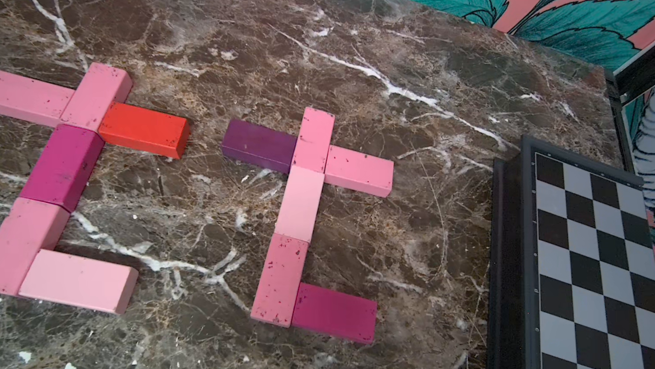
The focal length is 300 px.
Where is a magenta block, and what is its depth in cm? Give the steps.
Pixel: (57, 179)
Edges: (47, 202), (80, 128)
Size in the image = sqrt((80 - 47)^2 + (202 - 128)^2) = 81 px
Physical size: about 5.9 cm
Distance = focal length * physical size / size in the image = 300 * 5.9 / 81 = 21.9 cm
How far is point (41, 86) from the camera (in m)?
0.24
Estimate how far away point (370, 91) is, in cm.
31.4
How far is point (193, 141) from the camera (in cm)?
26.0
